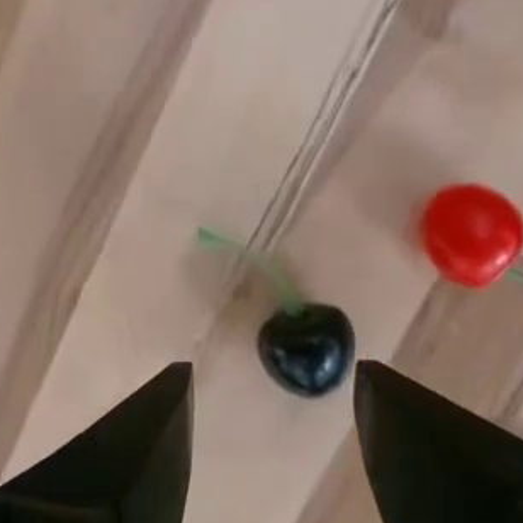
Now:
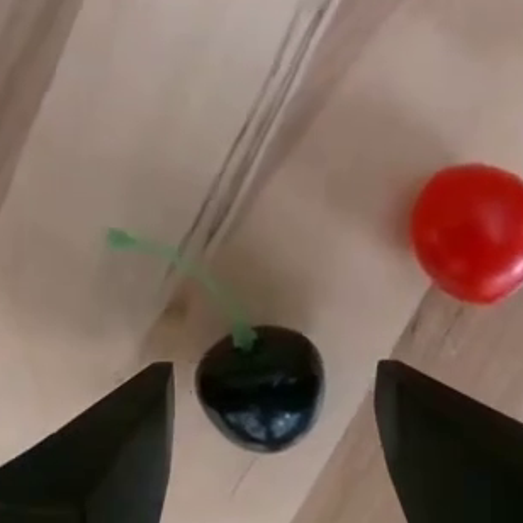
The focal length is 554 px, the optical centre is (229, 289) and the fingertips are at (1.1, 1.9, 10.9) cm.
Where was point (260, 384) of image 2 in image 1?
[307, 343]
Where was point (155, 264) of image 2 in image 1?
[227, 258]
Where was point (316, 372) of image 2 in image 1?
[349, 337]
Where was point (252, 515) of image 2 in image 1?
[292, 458]
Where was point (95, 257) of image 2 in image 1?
[185, 250]
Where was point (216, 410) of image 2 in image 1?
[272, 360]
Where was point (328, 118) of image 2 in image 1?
[358, 150]
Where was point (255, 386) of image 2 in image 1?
[303, 344]
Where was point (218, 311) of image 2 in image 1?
[274, 291]
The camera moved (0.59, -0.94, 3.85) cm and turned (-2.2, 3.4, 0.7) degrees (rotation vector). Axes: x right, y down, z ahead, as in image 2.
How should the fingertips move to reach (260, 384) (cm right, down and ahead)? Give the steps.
Same point in image 1: (307, 343)
Lens distortion: small
Without the rotation = (307, 343) rotated by (2.2, -3.4, -0.7) degrees = (274, 321)
Shift in y = 321 - 384 = -63 px
Pixels from centre = 321 - 289 = 32 px
Depth = (focal length * move down - pixels from centre * move ahead) / shift = (554 * (-0.94) - 32 * 3.85) / (-63) = (-520.76 - 123.2) / (-63) = -643.96 / (-63) = 10.2 cm
Right of the camera = (x - centre x) * depth / focal length = (260 - 229) * 10.2 / 554 = 0.6 cm
Down from the camera = (y - centre y) * depth / focal length = (384 - 289) * 10.2 / 554 = 1.7 cm
Offset = (right, down, depth) - fingertips = (0.6, 1.7, 10.2) - (1.1, 1.9, 10.9) = (-0.5, -0.2, -0.7) cm
Is that point where the fingertips would close? yes
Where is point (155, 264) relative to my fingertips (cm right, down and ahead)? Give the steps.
Same point in image 1: (227, 258)
Lens distortion: small
Without the rotation = (227, 258) rotated by (2.2, -3.4, -0.7) degrees = (194, 237)
Shift in x = 194 - 155 = 39 px
Pixels from centre = 194 - 229 = -35 px
Depth = (focal length * move right - pixels from centre * move ahead) / shift = (554 * 0.59 - (-35) * 3.85) / 39 = (326.86 - (-134.75)) / 39 = 461.61 / 39 = 11.8 cm
Right of the camera = (x - centre x) * depth / focal length = (155 - 229) * 11.8 / 554 = -1.6 cm
Down from the camera = (y - centre y) * depth / focal length = (264 - 289) * 11.8 / 554 = -0.5 cm
Offset = (right, down, depth) - fingertips = (-1.6, -0.5, 11.8) - (1.1, 1.9, 10.9) = (-2.7, -2.4, 0.9) cm
Is that point where the fingertips would close? no
